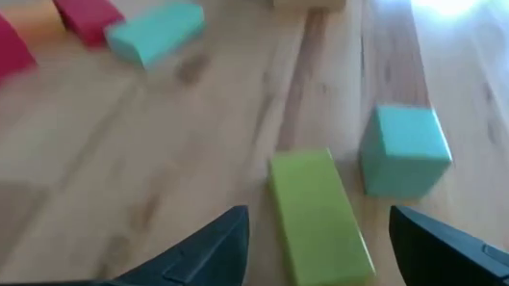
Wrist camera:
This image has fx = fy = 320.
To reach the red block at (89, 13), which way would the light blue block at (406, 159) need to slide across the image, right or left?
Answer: left
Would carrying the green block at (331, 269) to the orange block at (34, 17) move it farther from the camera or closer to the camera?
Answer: farther
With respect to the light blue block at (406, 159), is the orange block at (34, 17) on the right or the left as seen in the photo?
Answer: left
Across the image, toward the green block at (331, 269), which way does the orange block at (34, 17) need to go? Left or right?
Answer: right
